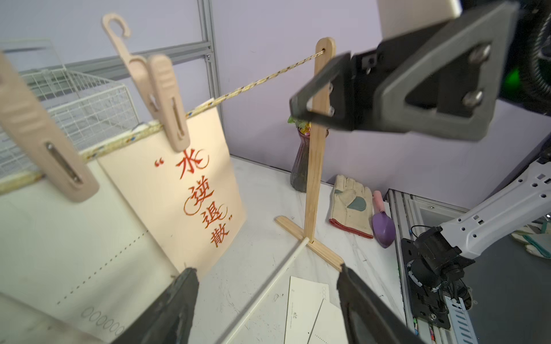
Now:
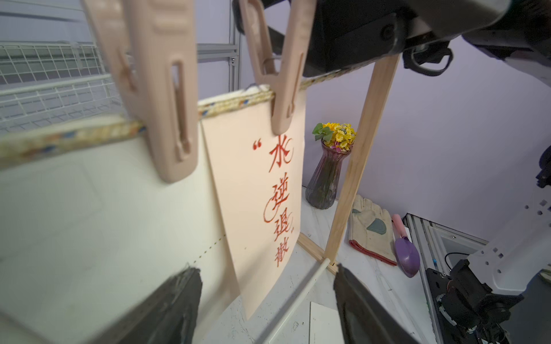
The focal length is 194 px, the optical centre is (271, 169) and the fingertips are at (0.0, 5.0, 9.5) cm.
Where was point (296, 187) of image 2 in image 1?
[222, 184]
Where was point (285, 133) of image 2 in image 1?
[191, 147]
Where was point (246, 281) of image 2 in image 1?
[182, 261]
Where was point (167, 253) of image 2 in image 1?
[92, 248]
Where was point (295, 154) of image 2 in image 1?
[212, 160]
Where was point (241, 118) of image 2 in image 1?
[134, 149]
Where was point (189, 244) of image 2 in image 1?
[111, 241]
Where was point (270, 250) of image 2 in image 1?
[203, 235]
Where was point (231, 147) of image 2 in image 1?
[132, 169]
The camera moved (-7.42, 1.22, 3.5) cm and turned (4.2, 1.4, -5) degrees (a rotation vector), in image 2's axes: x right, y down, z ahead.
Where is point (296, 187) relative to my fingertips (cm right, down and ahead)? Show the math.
Same point in image 1: (222, 184)
Lens distortion: small
Without the rotation = (222, 184) rotated by (-4.2, -1.4, 5) degrees = (215, 194)
Parallax in x = 215 - 296 = -81 px
Pixels from centre = 215 - 271 = -56 px
Depth = (focal length · move right - pixels from centre · move ahead) / parallax = (194 · (-7.42) - (-56) · 3.5) / (-81) = (-1439.48 - (-196)) / (-81) = -1243.48 / (-81) = 15.4 cm
Right of the camera = (x - centre x) · depth / focal length = (296 - 271) · 15.4 / 194 = 2.0 cm
Down from the camera = (y - centre y) · depth / focal length = (187 - 169) · 15.4 / 194 = 1.4 cm
From the fingertips = (right, down, depth) - fingertips = (2.0, 1.4, 15.4) - (0.0, 5.0, 9.5) = (2.0, -3.6, 5.9) cm
Would closing now pinch that exact spot? no
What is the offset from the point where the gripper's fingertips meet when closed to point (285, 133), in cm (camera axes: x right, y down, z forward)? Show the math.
Same point in image 1: (191, 147)
Lens distortion: small
Without the rotation = (191, 147) rotated by (-4.2, -1.4, 5) degrees = (188, 154)
Parallax in x = 188 - 285 = -97 px
Pixels from centre = 188 - 271 = -83 px
Depth = (focal length · move right - pixels from centre · move ahead) / parallax = (194 · (-7.42) - (-83) · 3.5) / (-97) = (-1439.48 - (-290.5)) / (-97) = -1148.98 / (-97) = 11.8 cm
Right of the camera = (x - centre x) · depth / focal length = (285 - 271) · 11.8 / 194 = 0.9 cm
Down from the camera = (y - centre y) · depth / focal length = (133 - 169) · 11.8 / 194 = -2.2 cm
From the fingertips = (right, down, depth) - fingertips = (0.9, -2.2, 11.8) - (0.0, 5.0, 9.5) = (0.9, -7.2, 2.3) cm
Would closing now pinch that exact spot? no
